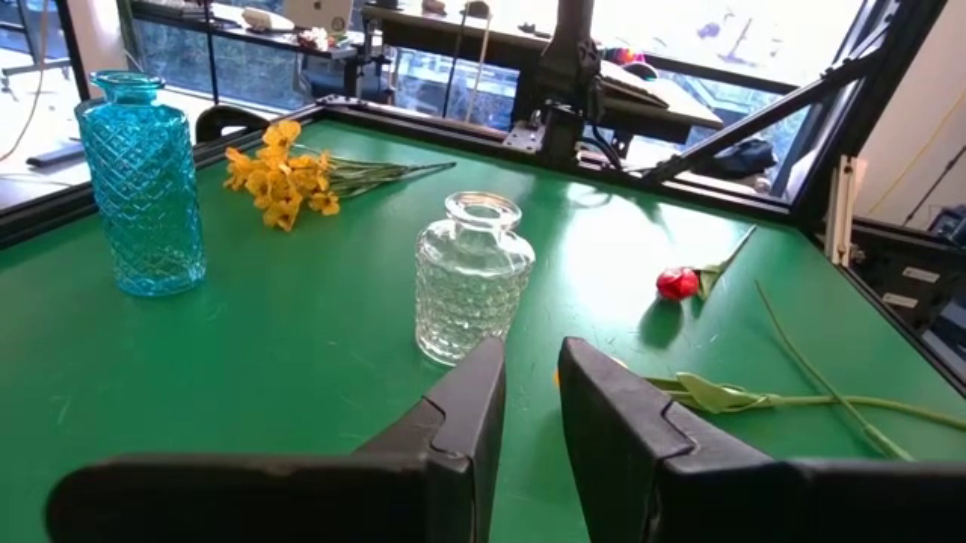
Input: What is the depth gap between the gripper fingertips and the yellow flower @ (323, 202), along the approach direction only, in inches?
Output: 15.3 in
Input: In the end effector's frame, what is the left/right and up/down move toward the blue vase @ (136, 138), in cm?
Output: 21.5 cm left; 3.6 cm up
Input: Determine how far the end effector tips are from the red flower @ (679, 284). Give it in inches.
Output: 14.4 in
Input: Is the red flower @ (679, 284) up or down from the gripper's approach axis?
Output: down
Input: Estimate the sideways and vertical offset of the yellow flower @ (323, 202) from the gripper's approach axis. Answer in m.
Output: 0.176 m left; 0.041 m down
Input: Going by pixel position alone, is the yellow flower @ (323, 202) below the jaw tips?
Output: no
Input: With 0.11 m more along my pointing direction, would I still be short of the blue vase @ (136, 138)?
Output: yes
